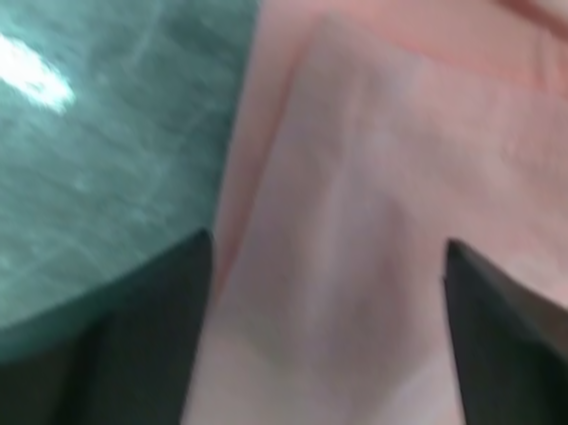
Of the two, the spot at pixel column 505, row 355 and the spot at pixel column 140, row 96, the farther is the spot at pixel column 140, row 96.
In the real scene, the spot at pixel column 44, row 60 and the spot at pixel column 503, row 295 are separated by 5.3in, point to point.
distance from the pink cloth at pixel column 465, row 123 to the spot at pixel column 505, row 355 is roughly 4.6in
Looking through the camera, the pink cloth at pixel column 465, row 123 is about 7.4in away.
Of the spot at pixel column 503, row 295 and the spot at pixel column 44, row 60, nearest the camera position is the spot at pixel column 503, row 295.
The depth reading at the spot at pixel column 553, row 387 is 2.6in.
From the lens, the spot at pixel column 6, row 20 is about 6.1in away.
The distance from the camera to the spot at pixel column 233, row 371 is 8.5in.
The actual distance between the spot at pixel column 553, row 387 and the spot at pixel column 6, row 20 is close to 6.2in.
